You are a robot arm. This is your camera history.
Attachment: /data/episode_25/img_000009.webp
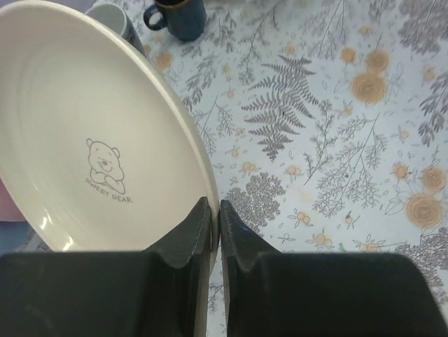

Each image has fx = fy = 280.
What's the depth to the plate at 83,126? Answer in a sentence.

The plate at 83,126 sits about 0.184 meters away.

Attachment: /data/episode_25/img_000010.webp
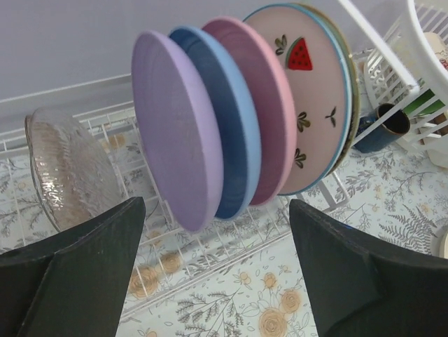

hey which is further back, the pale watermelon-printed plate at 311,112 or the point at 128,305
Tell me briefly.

the point at 128,305

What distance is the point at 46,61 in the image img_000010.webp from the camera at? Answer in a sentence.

I'd say 0.333 meters.

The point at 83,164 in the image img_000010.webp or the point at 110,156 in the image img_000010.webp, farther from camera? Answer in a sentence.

I'd go with the point at 110,156 in the image img_000010.webp.

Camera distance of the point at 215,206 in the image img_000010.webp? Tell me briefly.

0.220 meters, roughly.

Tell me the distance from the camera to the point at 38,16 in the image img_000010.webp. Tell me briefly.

About 0.286 meters from the camera.

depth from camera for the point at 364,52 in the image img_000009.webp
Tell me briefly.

Approximately 0.378 meters.

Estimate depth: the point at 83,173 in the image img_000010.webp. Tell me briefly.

Approximately 0.253 meters.

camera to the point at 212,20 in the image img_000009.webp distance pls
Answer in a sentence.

I'd say 0.428 meters.

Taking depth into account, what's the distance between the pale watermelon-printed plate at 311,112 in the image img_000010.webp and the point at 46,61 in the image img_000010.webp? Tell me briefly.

roughly 0.319 meters

